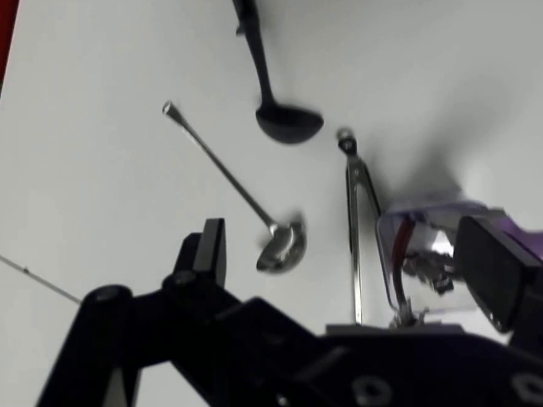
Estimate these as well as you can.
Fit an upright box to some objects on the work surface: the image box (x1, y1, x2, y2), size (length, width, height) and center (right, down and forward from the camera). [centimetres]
metal tongs: [337, 129, 381, 325], [27.2, 4.6, 2.8], [12.4, 3.5, 58.5] cm
metal ladle: [163, 101, 306, 274], [29.2, 7.7, 7.1], [-4.7, -4.0, 60.4] cm

